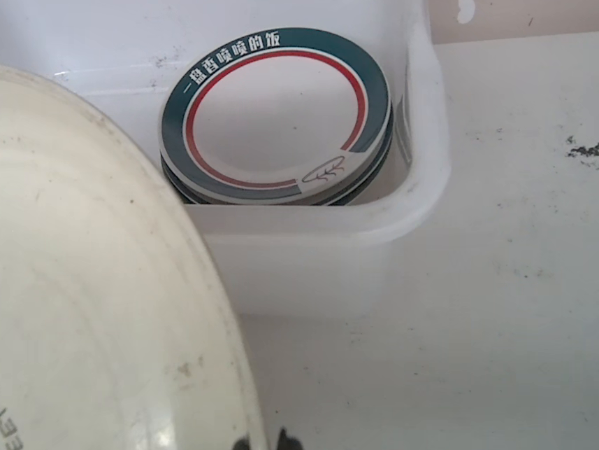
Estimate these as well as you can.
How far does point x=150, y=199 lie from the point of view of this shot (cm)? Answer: 10.4 centimeters
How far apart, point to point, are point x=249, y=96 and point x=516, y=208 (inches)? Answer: 8.7 inches
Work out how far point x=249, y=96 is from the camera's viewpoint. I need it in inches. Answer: 15.2 inches
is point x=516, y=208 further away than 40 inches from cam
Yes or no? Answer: no
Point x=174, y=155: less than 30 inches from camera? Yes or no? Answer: yes
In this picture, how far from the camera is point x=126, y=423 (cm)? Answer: 11.3 centimeters
